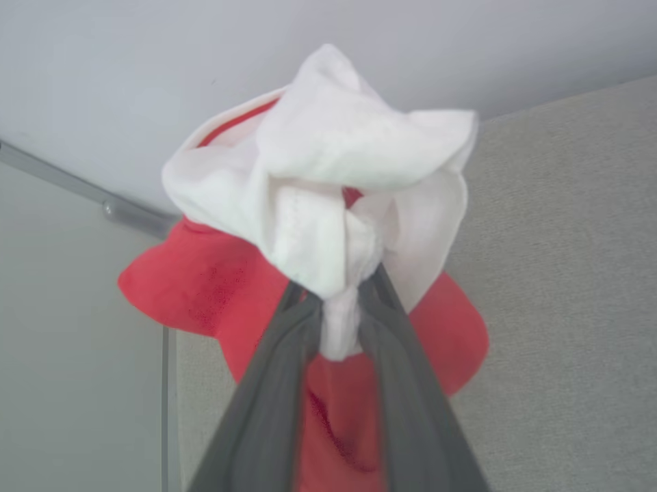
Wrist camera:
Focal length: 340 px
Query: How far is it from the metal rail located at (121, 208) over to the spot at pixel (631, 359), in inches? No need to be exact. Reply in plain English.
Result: The actual distance between the metal rail located at (121, 208) and the spot at pixel (631, 359) is close to 33 inches.
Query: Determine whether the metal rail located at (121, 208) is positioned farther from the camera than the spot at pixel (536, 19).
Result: Yes.
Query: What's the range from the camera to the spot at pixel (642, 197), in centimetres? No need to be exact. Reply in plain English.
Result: The spot at pixel (642, 197) lies at roughly 30 centimetres from the camera.
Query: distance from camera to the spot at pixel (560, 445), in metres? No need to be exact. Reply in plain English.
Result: Looking through the camera, the spot at pixel (560, 445) is about 0.26 metres away.
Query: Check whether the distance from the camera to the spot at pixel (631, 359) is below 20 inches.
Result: Yes.
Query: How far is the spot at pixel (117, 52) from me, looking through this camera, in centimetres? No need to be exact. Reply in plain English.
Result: From the viewpoint of this photo, the spot at pixel (117, 52) is 41 centimetres away.
